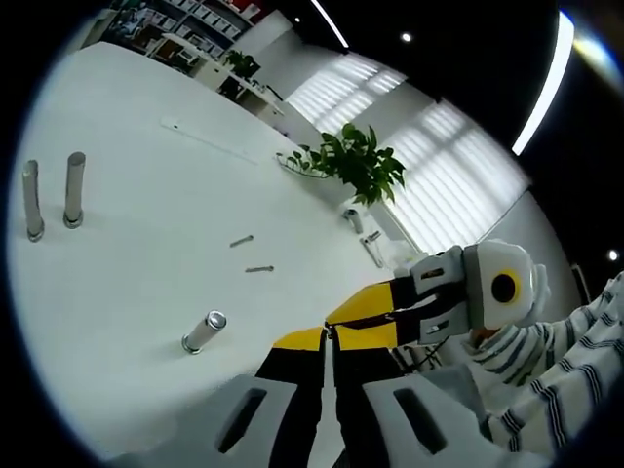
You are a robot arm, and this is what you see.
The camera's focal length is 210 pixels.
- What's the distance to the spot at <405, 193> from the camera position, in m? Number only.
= 2.364
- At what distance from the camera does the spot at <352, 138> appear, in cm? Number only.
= 80.1
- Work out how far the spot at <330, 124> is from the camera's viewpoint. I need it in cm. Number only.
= 295.8
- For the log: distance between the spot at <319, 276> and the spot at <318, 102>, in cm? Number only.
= 366.9
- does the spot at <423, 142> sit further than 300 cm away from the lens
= no
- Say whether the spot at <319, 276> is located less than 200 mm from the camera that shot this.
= no
